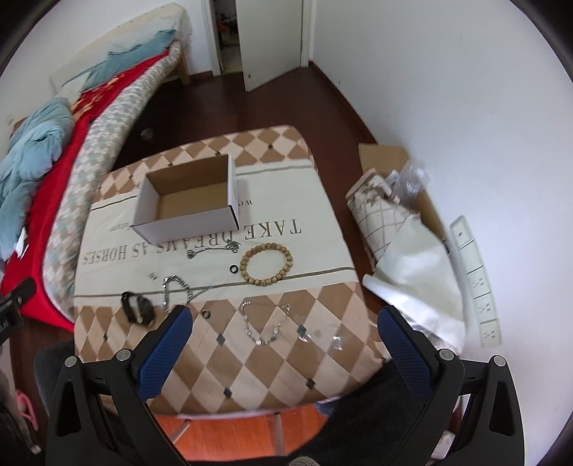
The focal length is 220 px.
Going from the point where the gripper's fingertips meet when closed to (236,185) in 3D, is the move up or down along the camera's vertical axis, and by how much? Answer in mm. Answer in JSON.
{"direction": "up", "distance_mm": 146}

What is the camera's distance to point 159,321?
0.30 m

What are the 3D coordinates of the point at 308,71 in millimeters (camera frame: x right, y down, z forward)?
(222, -1624, 1618)

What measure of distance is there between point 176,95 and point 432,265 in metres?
2.22

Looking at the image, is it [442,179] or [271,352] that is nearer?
[271,352]

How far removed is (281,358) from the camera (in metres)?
0.29

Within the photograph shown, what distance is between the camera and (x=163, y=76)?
92.7 cm

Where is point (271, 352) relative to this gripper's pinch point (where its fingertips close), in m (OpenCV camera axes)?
(-0.020, 0.120, 0.162)

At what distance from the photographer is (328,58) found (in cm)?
127.9

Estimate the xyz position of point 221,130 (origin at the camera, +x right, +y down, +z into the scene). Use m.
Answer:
(-0.389, -0.694, 1.187)

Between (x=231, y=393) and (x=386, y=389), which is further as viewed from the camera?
(x=231, y=393)

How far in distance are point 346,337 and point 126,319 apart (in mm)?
372

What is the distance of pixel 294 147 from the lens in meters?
0.47

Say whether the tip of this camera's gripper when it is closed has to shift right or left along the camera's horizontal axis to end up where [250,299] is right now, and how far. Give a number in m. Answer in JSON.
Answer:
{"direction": "left", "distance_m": 0.054}

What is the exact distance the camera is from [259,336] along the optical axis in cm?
30.1

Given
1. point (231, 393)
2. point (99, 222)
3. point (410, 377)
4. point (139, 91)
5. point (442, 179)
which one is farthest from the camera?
point (139, 91)

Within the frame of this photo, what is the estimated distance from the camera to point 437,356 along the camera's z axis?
0.06 meters

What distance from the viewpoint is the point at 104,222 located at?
1.268ft

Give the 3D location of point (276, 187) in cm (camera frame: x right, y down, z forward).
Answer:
(-1.6, -10.9, 41.7)

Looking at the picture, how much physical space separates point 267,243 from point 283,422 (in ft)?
2.10

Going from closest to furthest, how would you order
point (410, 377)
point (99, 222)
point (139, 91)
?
point (410, 377), point (99, 222), point (139, 91)

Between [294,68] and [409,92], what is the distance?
151.0 cm

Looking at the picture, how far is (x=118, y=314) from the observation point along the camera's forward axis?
30.2 centimetres

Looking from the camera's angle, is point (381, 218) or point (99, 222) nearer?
point (99, 222)

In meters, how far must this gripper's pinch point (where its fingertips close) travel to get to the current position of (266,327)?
0.20

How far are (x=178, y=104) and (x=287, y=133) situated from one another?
5.021ft

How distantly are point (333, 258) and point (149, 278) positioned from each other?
1.054 feet
